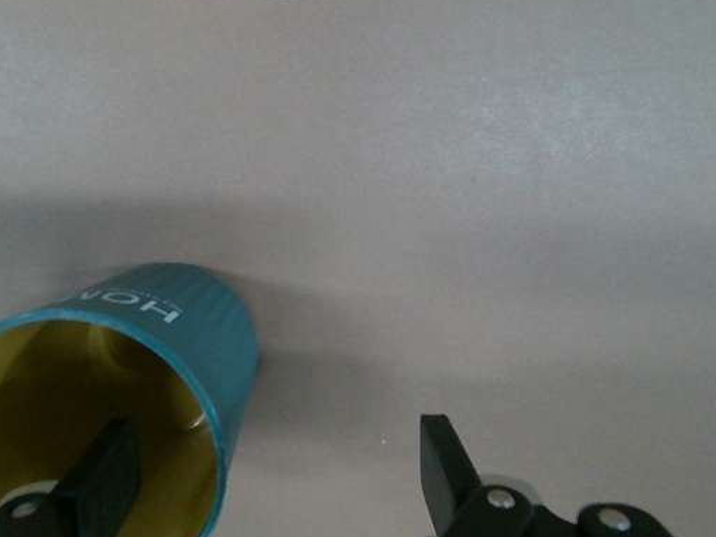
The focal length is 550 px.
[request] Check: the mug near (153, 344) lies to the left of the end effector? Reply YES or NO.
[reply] YES
